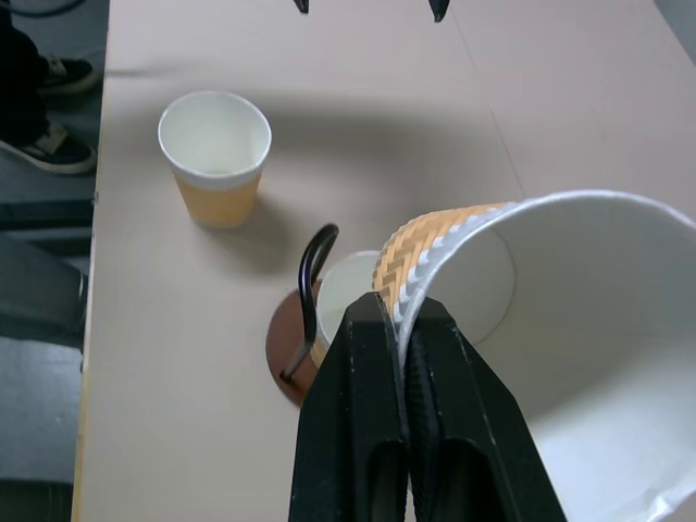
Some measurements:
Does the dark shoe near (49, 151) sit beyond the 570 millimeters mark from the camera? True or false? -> true
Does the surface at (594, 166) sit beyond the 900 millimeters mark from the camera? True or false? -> false
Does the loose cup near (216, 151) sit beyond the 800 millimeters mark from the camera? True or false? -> false
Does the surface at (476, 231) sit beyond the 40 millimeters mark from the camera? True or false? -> true
